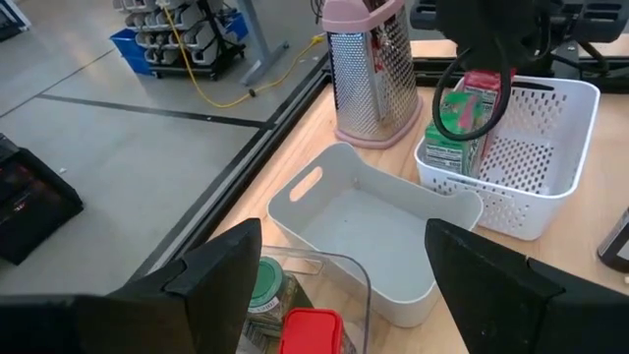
In the pointing direction, the distance still to close between the jaws and the red-lidded jar near x=314, y=329 is 0.096 m.
The in-plane displacement between the gripper axis and the red-lidded jar near x=314, y=329 amounts to 0.013 m to the left and 0.139 m down.
With the gripper as reference, the green box near x=457, y=128 sits to the right.
The green-lidded jar near x=262, y=288 lies ahead of the gripper tips, along the gripper axis, by 0.113 m.
The vertical component of the green-lidded jar near x=262, y=288's offset from the gripper axis, in the wrist image, is 0.114 m down.
The side offset from the fingertips to the green-lidded jar near x=262, y=288 works out to 0.054 m to the left.
